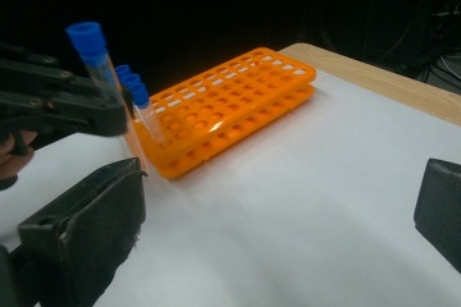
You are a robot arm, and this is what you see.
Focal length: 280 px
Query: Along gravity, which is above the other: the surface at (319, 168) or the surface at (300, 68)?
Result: The surface at (300, 68)
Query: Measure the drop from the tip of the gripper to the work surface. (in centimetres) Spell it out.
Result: Fifteen centimetres
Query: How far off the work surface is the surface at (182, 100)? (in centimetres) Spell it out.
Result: Five centimetres
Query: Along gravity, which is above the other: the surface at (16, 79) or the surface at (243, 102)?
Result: The surface at (16, 79)
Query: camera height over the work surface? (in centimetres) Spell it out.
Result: Twenty-three centimetres
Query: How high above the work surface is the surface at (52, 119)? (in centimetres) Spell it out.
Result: Fifteen centimetres
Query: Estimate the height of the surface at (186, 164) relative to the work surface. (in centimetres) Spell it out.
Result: Two centimetres
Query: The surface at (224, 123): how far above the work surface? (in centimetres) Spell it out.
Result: Four centimetres
